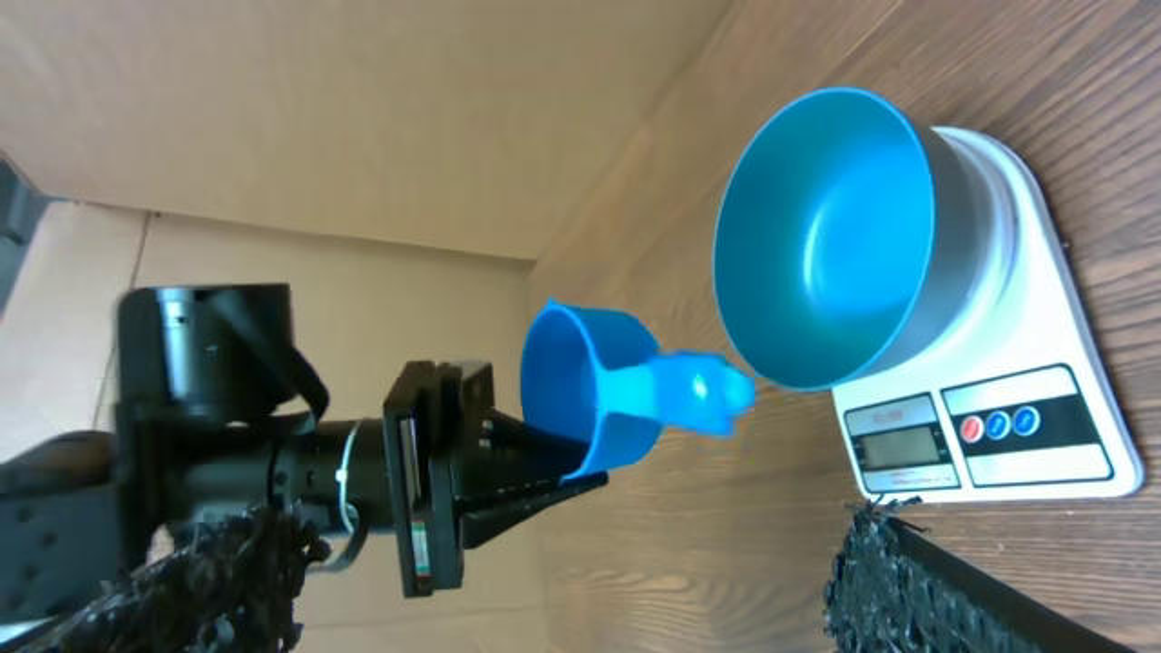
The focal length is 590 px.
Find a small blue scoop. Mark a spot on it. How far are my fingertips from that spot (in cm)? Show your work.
Where the fingertips would meet: at (574, 539), depth ≈ 9.5 cm
Small blue scoop: at (610, 390), depth ≈ 24.1 cm
Ahead = object depth − fingertip depth = 24.1 − 9.5 = 14.6 cm
Right of the fingertips ≈ 1.4 cm
Down from the fingertips ≈ -0.7 cm
Total distance = √(ahead² + right² + down²) = √(14.6² + 1.4² + (-0.7)²) = 14.7 cm
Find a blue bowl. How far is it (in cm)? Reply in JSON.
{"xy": [848, 238], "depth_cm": 38.0}
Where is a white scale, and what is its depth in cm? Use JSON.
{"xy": [985, 423], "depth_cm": 31.2}
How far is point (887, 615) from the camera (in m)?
0.082
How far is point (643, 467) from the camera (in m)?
0.686
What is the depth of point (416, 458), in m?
0.256
